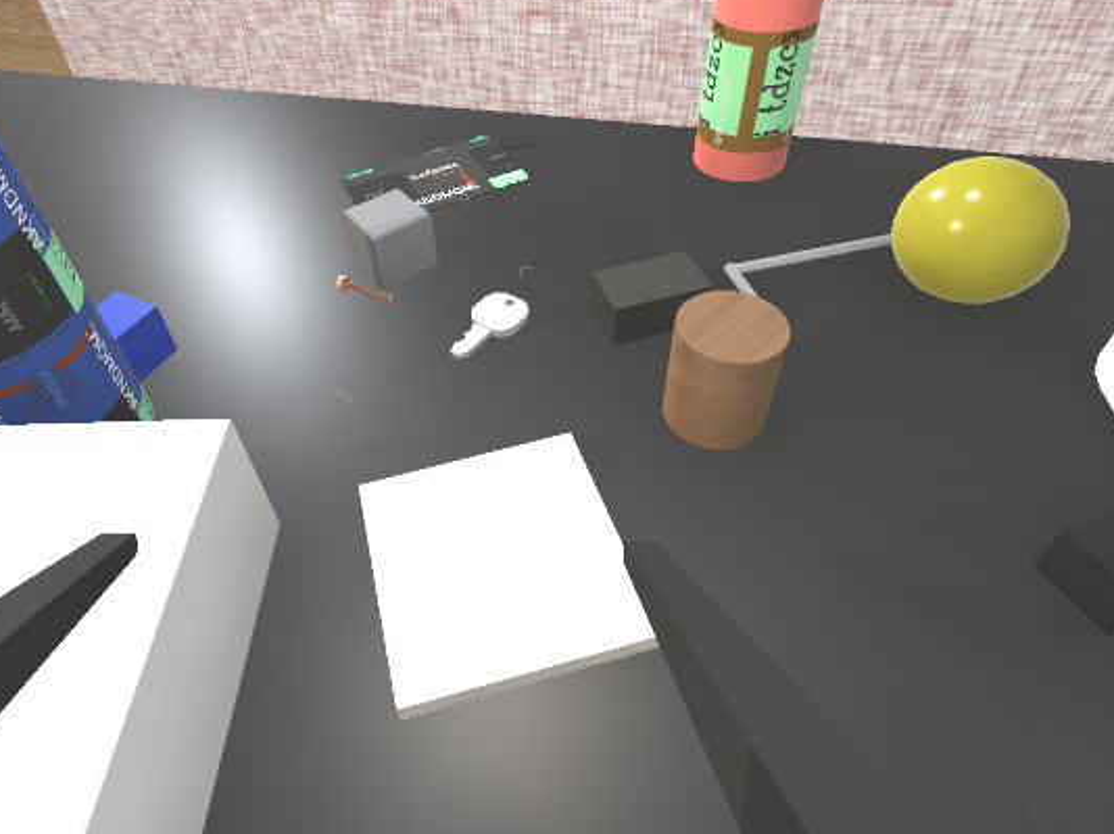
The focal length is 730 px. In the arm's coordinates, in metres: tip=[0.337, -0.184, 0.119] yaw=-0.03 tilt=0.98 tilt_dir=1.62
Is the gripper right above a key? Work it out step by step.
Key: at (491, 322)
Going straight down, the gripper lands at: (443, 747)
Error right in the picture ~ 0.016 m
Error up in the picture ~ 0.155 m
Picture right, in the arm's axes = (cos(yaw), sin(yaw)) = (cos(-0.03), sin(-0.03)) = (1.000, -0.030)
Picture up, in the arm's axes = (-sin(yaw), cos(yaw)) = (0.030, 1.000)
Move = error right * picture right + error up * picture up = 0.016 * (1.000, -0.030) + 0.155 * (0.030, 1.000) = (0.021, 0.155) m
Target = tip + move = (0.337, -0.184) + (0.021, 0.155) = (0.358, -0.029) m
Distance to move = sqrt(0.021**2 + 0.155**2) = 0.156 m
Lined up (within 0.02 m)? 0.156 >= 0.02, so no
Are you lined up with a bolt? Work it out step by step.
Bolt: at (347, 284)
Going straight down, the gripper lands at: (443, 747)
Error right in the picture ~ -0.046 m
Error up in the picture ~ 0.185 m
Picture right, in the arm's axes = (cos(yaw), sin(yaw)) = (cos(-0.03), sin(-0.03)) = (1.000, -0.030)
Picture up, in the arm's axes = (-sin(yaw), cos(yaw)) = (0.030, 1.000)
Move = error right * picture right + error up * picture up = -0.046 * (1.000, -0.030) + 0.185 * (0.030, 1.000) = (-0.040, 0.186) m
Target = tip + move = (0.337, -0.184) + (-0.040, 0.186) = (0.297, 0.002) m
Distance to move = sqrt((-0.040)**2 + 0.186**2) = 0.190 m
Lined up (within 0.02 m)? 0.190 >= 0.02, so no
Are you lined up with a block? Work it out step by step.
Block: at (643, 295)
Going straight down, the gripper lands at: (443, 747)
Error right in the picture ~ 0.074 m
Error up in the picture ~ 0.148 m
Picture right, in the arm's axes = (cos(yaw), sin(yaw)) = (cos(-0.03), sin(-0.03)) = (1.000, -0.030)
Picture up, in the arm's axes = (-sin(yaw), cos(yaw)) = (0.030, 1.000)
Move = error right * picture right + error up * picture up = 0.074 * (1.000, -0.030) + 0.148 * (0.030, 1.000) = (0.078, 0.146) m
Target = tip + move = (0.337, -0.184) + (0.078, 0.146) = (0.415, -0.038) m
Distance to move = sqrt(0.078**2 + 0.146**2) = 0.166 m
Lined up (within 0.02 m)? 0.166 >= 0.02, so no
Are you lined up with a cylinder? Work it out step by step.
Cylinder: at (724, 368)
Going straight down, the gripper lands at: (443, 747)
Error right in the picture ~ 0.085 m
Error up in the picture ~ 0.090 m
Picture right, in the arm's axes = (cos(yaw), sin(yaw)) = (cos(-0.03), sin(-0.03)) = (1.000, -0.030)
Picture up, in the arm's axes = (-sin(yaw), cos(yaw)) = (0.030, 1.000)
Move = error right * picture right + error up * picture up = 0.085 * (1.000, -0.030) + 0.090 * (0.030, 1.000) = (0.088, 0.087) m
Target = tip + move = (0.337, -0.184) + (0.088, 0.087) = (0.425, -0.097) m
Distance to move = sqrt(0.088**2 + 0.087**2) = 0.124 m
Lined up (within 0.02 m)? 0.124 >= 0.02, so no
